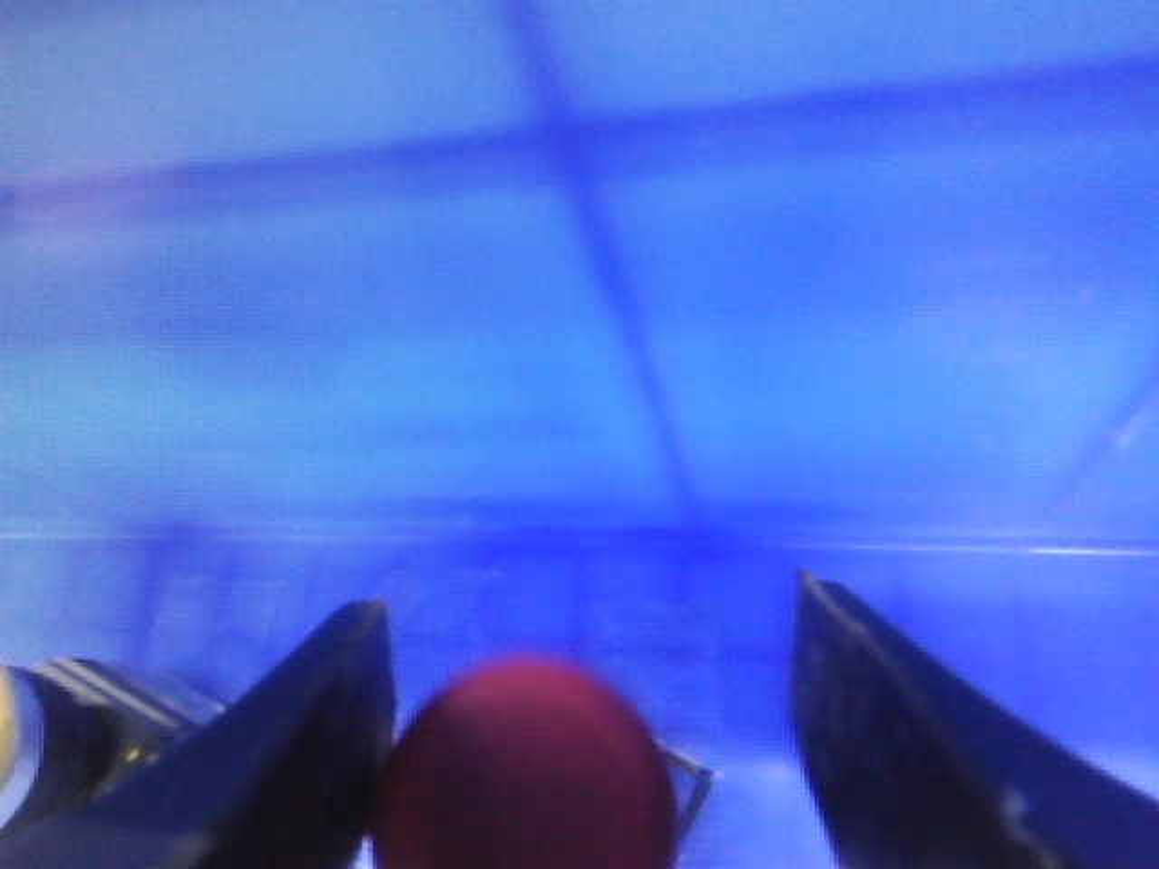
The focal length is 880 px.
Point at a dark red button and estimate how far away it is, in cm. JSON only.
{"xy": [526, 759], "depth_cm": 10.0}
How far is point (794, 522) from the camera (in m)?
0.186
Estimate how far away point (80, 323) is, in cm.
13.0
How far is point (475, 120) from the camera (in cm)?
8.8
